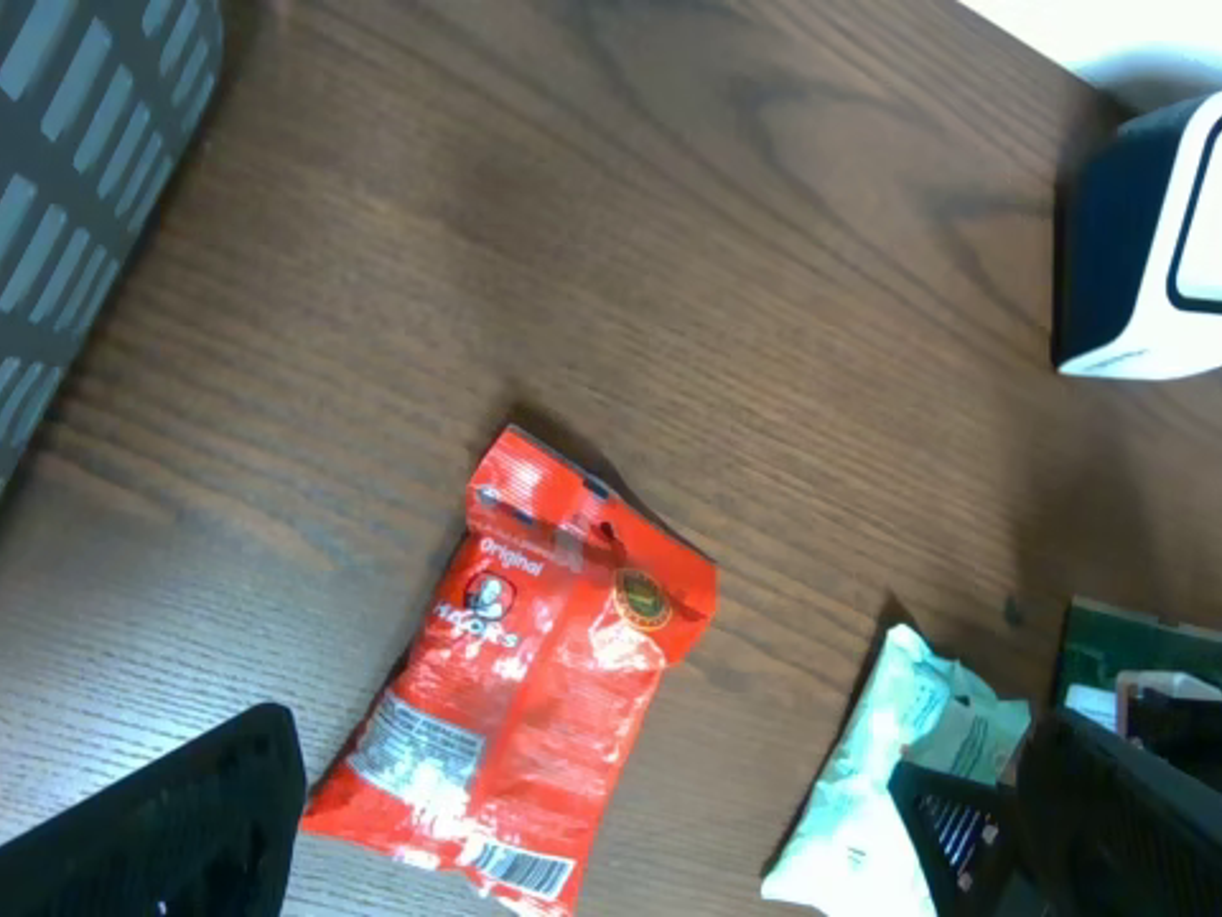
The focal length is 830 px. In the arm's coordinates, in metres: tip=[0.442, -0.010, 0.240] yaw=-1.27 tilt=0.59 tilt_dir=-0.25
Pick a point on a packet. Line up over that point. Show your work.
Packet: pixel (472, 780)
Where the gripper would land: (452, 574)
Gap right in the picture ≈ 0.007 m
Gap up in the picture ≈ -0.074 m
Picture right, in the arm's axes = (cos(yaw), sin(yaw)) = (cos(-1.27), sin(-1.27)) = (0.296, -0.955)
Picture up, in the arm's axes = (-sin(yaw), cos(yaw)) = (0.955, 0.296)
Move = gap right × picture right + gap up × picture up = 0.007 × (0.296, -0.955) + (-0.074) × (0.955, 0.296) = (-0.069, -0.029) m
Goal = tip + move = (0.442, -0.010) + (-0.069, -0.029) = (0.373, -0.039) m
Distance to move = √((-0.069)² + (-0.029)²) = 0.075 m
Lined up before moving (within 0.02 m)? 0.075 ≥ 0.02, so no
